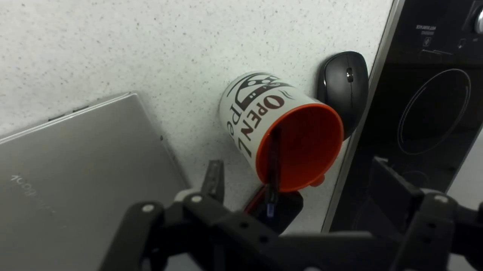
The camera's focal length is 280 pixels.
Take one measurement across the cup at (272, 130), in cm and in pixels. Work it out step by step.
Actual size ≈ 12.2 cm
Endpoints: (220, 101), (331, 164)
Size in the image = √((331 − 220)² + (164 − 101)²) = 128 px
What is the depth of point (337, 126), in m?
0.231
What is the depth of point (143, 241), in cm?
9.0
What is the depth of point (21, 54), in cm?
20.7
